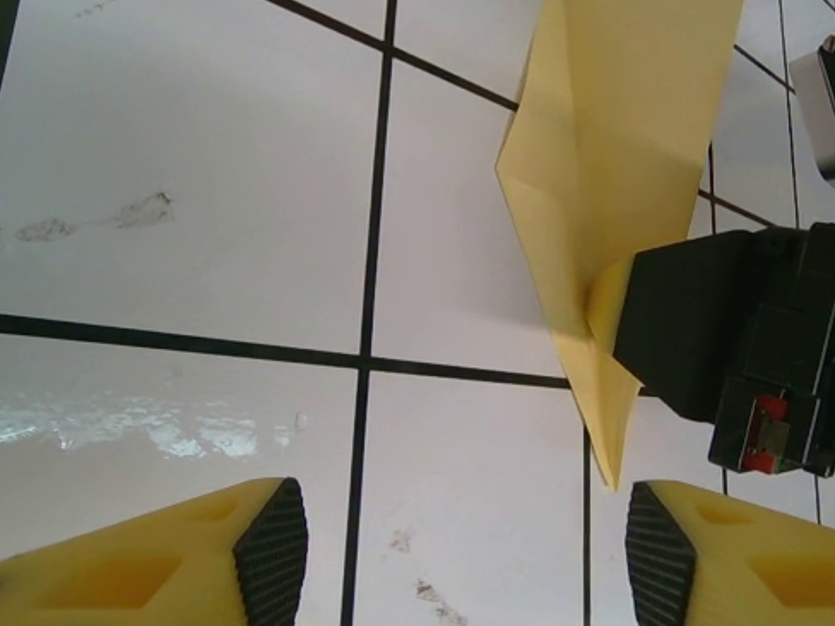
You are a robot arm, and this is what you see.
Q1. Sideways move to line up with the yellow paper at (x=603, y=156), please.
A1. I'd say 0.058 metres right.

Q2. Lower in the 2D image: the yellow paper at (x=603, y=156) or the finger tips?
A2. The finger tips are lower in the 2D image.

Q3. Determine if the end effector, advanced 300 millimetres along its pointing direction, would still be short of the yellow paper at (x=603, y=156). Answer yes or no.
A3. No.

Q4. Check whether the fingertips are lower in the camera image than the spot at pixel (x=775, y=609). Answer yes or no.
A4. No.

